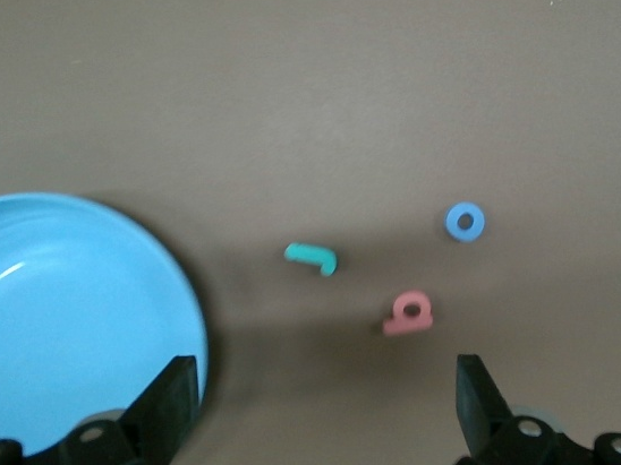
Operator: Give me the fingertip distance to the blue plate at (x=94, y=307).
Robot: ~190 millimetres
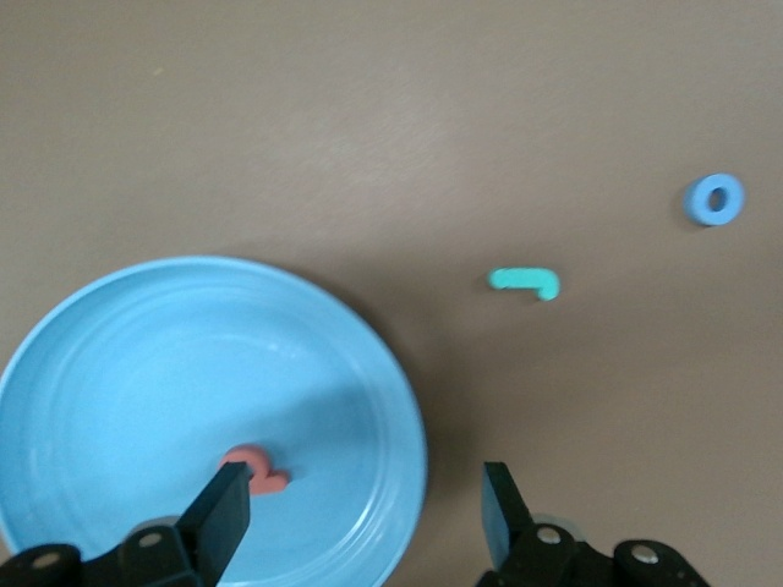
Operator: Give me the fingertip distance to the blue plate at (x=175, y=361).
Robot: ~117 millimetres
